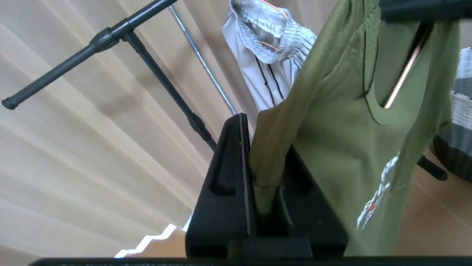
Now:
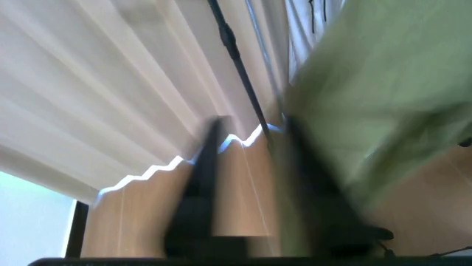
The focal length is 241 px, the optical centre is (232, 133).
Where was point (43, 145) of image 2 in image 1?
[30, 234]
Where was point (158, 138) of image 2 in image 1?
[149, 209]
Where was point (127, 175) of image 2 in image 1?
[121, 250]
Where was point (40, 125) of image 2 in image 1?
[28, 215]
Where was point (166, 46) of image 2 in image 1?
[146, 128]
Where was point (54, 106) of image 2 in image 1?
[42, 195]
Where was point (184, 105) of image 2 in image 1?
[170, 175]
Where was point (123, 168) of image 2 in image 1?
[115, 243]
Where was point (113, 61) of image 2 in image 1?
[97, 147]
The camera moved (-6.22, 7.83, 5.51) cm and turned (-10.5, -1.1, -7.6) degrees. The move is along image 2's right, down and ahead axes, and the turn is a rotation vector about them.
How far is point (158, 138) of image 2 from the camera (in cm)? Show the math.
Same point in image 1: (149, 209)
Lens distortion: small
Without the rotation = (149, 209) rotated by (10.5, 1.1, 7.6) degrees = (151, 152)
Shift in y = 152 − 138 = 14 px
Pixels from centre = 152 − 133 = 19 px
Depth = (focal length × move down − pixels from centre × move ahead) / shift = (241 × 7.83 − 19 × 5.51) / 14 = (1887.03 − 104.69) / 14 = 1782.34 / 14 = 127.3 cm
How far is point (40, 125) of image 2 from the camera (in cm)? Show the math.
Same point in image 1: (28, 215)
Lens distortion: small
Without the rotation = (28, 215) rotated by (10.5, 1.1, 7.6) degrees = (37, 142)
Shift in y = 142 − 125 = 17 px
Pixels from centre = 142 − 133 = 9 px
Depth = (focal length × move down − pixels from centre × move ahead) / shift = (241 × 7.83 − 9 × 5.51) / 17 = (1887.03 − 49.59) / 17 = 1837.44 / 17 = 108.1 cm
